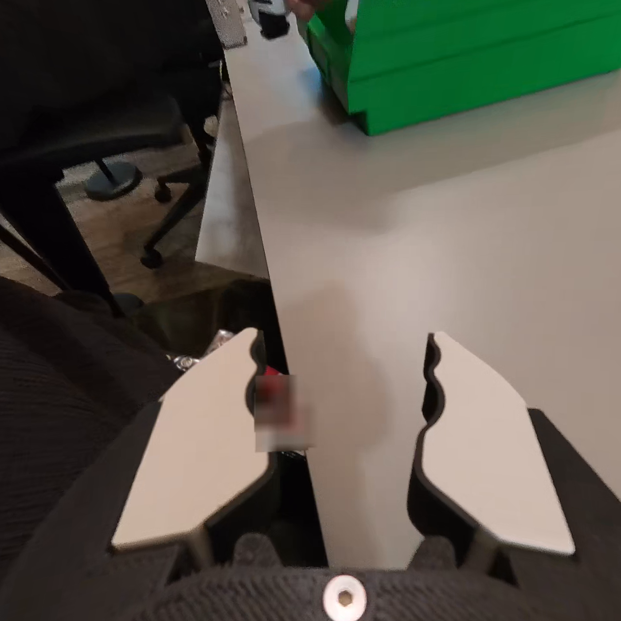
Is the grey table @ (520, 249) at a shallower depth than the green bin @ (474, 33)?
Yes
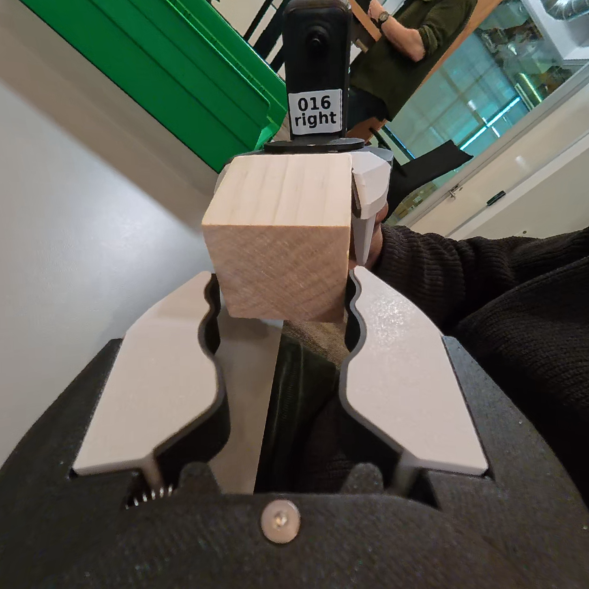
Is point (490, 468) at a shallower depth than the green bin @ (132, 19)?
Yes
